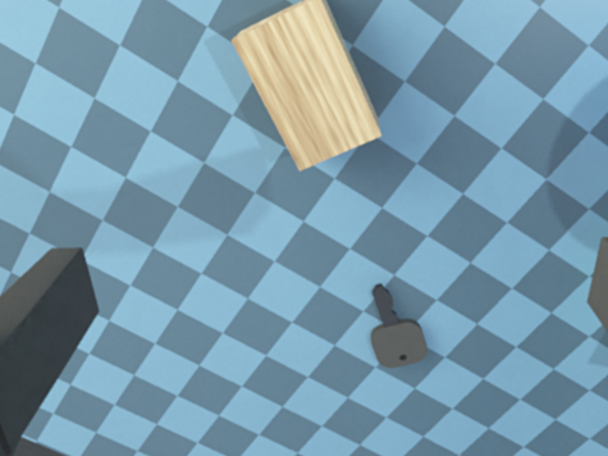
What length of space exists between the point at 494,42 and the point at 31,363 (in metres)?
0.20

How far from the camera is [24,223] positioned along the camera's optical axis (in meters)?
0.27

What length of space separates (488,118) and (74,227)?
0.20 meters

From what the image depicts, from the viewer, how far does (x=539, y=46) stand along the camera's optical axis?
215mm

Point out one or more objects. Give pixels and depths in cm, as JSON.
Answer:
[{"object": "key", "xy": [396, 334], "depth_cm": 28.2}, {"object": "block", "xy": [309, 81], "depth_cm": 20.5}]

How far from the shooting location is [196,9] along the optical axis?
0.22 meters

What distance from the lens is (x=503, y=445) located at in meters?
0.32

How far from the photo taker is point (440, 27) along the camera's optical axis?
0.21 meters

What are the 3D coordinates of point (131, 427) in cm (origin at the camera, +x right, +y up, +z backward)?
(-9.9, -11.4, -32.9)

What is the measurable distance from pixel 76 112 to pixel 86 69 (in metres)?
0.02

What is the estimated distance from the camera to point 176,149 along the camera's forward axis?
9.69 inches

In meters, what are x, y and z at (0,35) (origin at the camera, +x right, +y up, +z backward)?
(-0.123, 0.078, -0.228)

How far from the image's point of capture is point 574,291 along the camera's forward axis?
0.27 m

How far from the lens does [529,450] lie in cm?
32.0

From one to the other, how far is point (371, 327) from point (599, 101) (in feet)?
0.49
